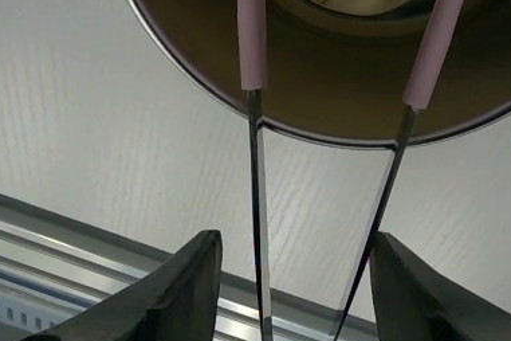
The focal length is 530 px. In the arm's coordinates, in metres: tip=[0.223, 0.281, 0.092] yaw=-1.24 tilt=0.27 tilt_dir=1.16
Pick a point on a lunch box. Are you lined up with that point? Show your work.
Lunch box: at (161, 20)
Going straight down, the gripper lands at: (337, 93)
Offset right in the image ≈ -0.038 m
Offset up in the image ≈ 0.055 m
Image right, in the arm's axes = (cos(yaw), sin(yaw)) = (cos(-1.24), sin(-1.24)) = (0.325, -0.946)
Image up, in the arm's axes = (-sin(yaw), cos(yaw)) = (0.946, 0.325)
Move = offset right × image right + offset up × image up = -0.038 × (0.325, -0.946) + 0.055 × (0.946, 0.325) = (0.040, 0.054) m
Goal = tip + move = (0.223, 0.281) + (0.040, 0.054) = (0.263, 0.335) m
Distance to move = √(0.040² + 0.054²) = 0.067 m
Lined up (within 0.02 m)? 0.067 ≥ 0.02, so no
